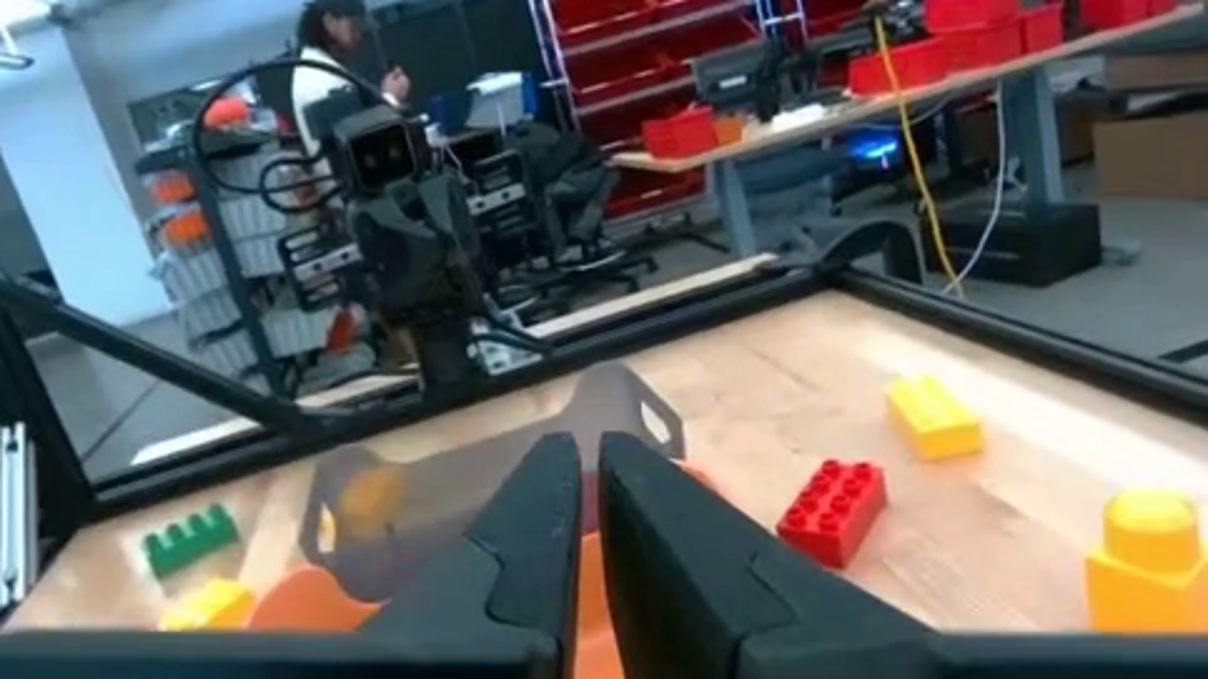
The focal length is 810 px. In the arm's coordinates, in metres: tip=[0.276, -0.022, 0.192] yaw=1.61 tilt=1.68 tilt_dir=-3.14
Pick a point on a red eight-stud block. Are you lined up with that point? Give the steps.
Red eight-stud block: at (828, 522)
Where the gripper would land if lowered straight down: below the image
Error right in the image ~ 0.097 m
Error up in the image ~ 0.245 m
Image right, in the arm's axes = (cos(yaw), sin(yaw)) = (cos(1.61), sin(1.61)) = (-0.039, 0.999)
Image up, in the arm's axes = (-sin(yaw), cos(yaw)) = (-0.999, -0.039)
Move = error right * image right + error up * image up = 0.097 * (-0.039, 0.999) + 0.245 * (-0.999, -0.039) = (-0.249, 0.087) m
Target = tip + move = (0.276, -0.022) + (-0.249, 0.087) = (0.027, 0.065) m
Length of the move = sqrt((-0.249)**2 + 0.087**2) = 0.264 m
Lined up (within 0.02 m)? 0.264 >= 0.02, so no
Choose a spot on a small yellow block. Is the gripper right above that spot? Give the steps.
Small yellow block: at (933, 417)
Where the gripper would land if lowered straight down: below the image
Error right in the image ~ 0.186 m
Error up in the image ~ 0.321 m
Image right, in the arm's axes = (cos(yaw), sin(yaw)) = (cos(1.61), sin(1.61)) = (-0.039, 0.999)
Image up, in the arm's axes = (-sin(yaw), cos(yaw)) = (-0.999, -0.039)
Move = error right * image right + error up * image up = 0.186 * (-0.039, 0.999) + 0.321 * (-0.999, -0.039) = (-0.328, 0.173) m
Target = tip + move = (0.276, -0.022) + (-0.328, 0.173) = (-0.052, 0.151) m
Length of the move = sqrt((-0.328)**2 + 0.173**2) = 0.371 m
Lined up (within 0.02 m)? 0.371 >= 0.02, so no
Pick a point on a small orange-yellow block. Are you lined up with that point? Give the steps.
Small orange-yellow block: at (1156, 570)
Where the gripper would land if lowered straight down: below the image
Error right in the image ~ 0.174 m
Error up in the image ~ 0.145 m
Image right, in the arm's axes = (cos(yaw), sin(yaw)) = (cos(1.61), sin(1.61)) = (-0.039, 0.999)
Image up, in the arm's axes = (-sin(yaw), cos(yaw)) = (-0.999, -0.039)
Move = error right * image right + error up * image up = 0.174 * (-0.039, 0.999) + 0.145 * (-0.999, -0.039) = (-0.152, 0.168) m
Target = tip + move = (0.276, -0.022) + (-0.152, 0.168) = (0.124, 0.146) m
Length of the move = sqrt((-0.152)**2 + 0.168**2) = 0.227 m
Lined up (within 0.02 m)? 0.227 >= 0.02, so no
